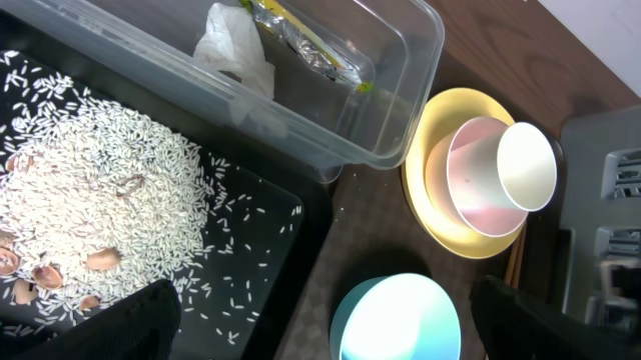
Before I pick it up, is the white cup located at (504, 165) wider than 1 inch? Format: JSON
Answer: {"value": true}
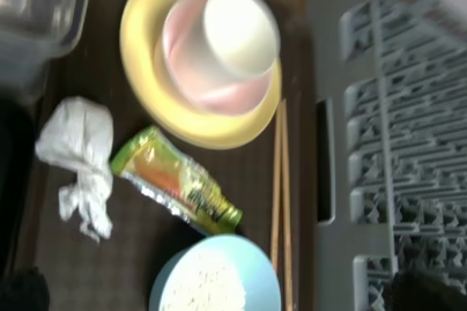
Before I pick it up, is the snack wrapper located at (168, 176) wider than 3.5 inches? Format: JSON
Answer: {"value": false}
